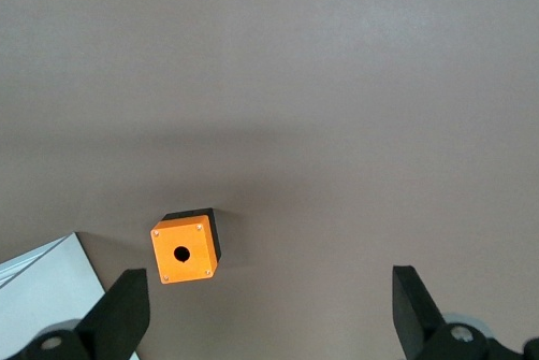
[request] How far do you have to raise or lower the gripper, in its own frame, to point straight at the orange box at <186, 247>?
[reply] It's 15.4 cm down in the gripper's frame.
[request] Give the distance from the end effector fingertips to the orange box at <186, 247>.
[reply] The gap is 43.4 cm.
